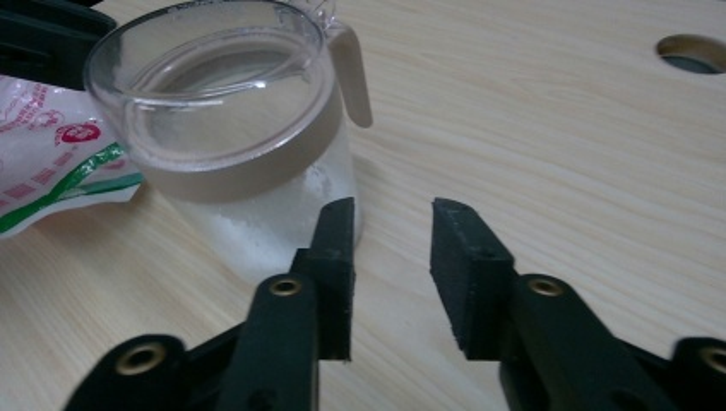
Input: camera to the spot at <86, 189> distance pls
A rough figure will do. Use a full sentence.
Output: Relative to the camera, the spot at <86, 189> sits at a depth of 20cm.
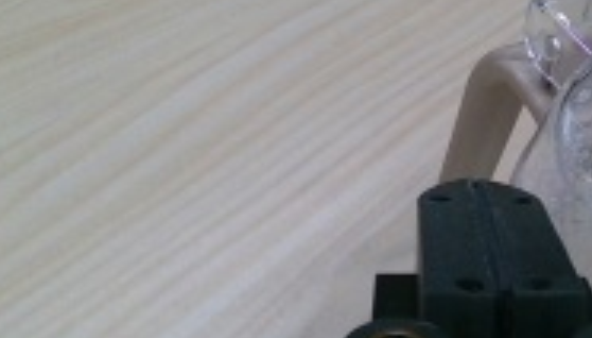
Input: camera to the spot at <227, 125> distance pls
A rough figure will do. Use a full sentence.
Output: Relative to the camera, the spot at <227, 125> sits at a depth of 25cm.
